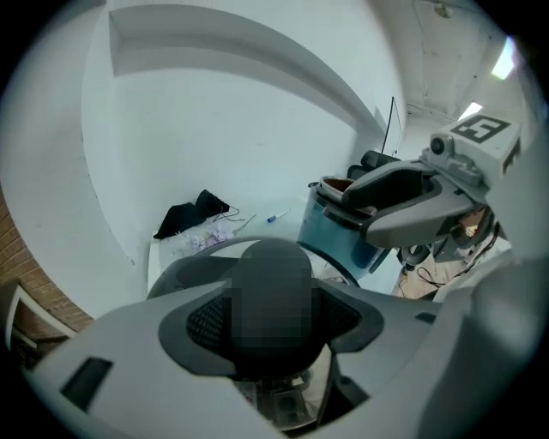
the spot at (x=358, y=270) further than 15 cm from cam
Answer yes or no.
Yes.
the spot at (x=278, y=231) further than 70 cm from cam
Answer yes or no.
No.
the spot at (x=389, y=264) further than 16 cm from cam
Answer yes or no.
Yes.
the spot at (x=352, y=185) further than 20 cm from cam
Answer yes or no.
No.
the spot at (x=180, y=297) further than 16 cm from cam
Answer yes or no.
No.
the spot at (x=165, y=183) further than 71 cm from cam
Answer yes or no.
No.
